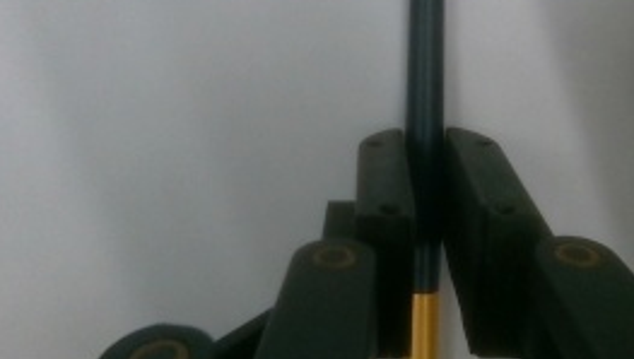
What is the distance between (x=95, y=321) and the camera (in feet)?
0.403

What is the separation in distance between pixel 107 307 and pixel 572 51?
112 millimetres

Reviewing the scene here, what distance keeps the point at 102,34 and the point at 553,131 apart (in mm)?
93

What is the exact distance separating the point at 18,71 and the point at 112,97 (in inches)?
0.79

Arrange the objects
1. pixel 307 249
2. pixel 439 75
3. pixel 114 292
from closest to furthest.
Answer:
pixel 307 249 < pixel 439 75 < pixel 114 292

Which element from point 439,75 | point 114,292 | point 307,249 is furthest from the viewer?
point 114,292

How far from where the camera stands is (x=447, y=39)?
10.0 centimetres

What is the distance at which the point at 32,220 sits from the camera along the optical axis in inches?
4.71

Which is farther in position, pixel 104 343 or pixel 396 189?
pixel 104 343

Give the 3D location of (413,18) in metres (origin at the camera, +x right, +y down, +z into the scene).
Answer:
(0.019, -0.031, 0.097)

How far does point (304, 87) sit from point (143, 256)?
5.0cm

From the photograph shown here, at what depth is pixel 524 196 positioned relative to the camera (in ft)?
0.235

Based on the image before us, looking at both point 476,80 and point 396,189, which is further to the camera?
point 476,80

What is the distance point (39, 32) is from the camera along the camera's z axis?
11.1 cm

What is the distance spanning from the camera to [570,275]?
0.061 metres

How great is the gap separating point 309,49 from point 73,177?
0.057 metres

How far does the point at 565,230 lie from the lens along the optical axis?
104mm

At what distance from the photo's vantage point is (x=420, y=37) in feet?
0.316

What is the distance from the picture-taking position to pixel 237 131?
10.9 centimetres

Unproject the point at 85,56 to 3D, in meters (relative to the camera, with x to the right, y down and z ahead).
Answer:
(-0.047, -0.025, 0.110)

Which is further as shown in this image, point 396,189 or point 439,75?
point 439,75

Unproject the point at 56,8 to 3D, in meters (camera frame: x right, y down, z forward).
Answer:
(-0.052, -0.035, 0.109)
